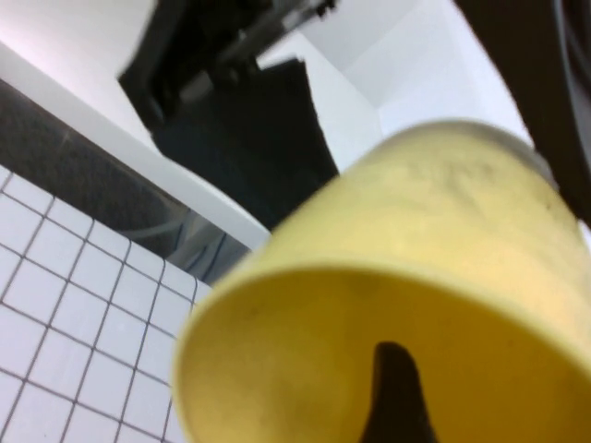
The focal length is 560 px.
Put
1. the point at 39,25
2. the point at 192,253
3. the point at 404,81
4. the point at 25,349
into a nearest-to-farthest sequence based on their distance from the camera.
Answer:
the point at 25,349 < the point at 39,25 < the point at 404,81 < the point at 192,253

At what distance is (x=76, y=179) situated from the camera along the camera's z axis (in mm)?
1286

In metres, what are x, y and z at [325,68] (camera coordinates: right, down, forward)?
(0.066, -0.283, 0.994)

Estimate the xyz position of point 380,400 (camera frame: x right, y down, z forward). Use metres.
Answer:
(0.015, 0.027, 0.088)

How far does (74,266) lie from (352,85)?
0.738 meters

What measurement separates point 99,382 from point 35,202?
16.0 centimetres

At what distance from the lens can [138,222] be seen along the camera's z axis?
1353 millimetres

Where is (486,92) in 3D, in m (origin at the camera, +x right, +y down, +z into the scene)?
(0.289, -0.198, 0.822)

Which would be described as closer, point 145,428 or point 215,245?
point 145,428

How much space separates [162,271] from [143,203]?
0.904m

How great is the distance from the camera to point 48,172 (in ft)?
4.081

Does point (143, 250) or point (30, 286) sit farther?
point (143, 250)

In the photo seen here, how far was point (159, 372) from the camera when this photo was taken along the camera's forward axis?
0.471 m

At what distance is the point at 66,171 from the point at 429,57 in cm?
82.8

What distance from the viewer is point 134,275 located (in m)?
0.505

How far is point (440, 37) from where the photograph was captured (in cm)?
95.4

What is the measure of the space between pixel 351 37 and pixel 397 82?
12.6 cm

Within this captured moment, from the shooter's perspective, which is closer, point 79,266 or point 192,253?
point 79,266

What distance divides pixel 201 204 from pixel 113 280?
0.129 metres

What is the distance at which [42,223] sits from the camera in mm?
464

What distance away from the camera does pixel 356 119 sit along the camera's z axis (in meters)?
0.973

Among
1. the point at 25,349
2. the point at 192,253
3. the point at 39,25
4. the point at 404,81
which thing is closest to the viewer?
the point at 25,349

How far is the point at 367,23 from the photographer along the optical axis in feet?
3.376
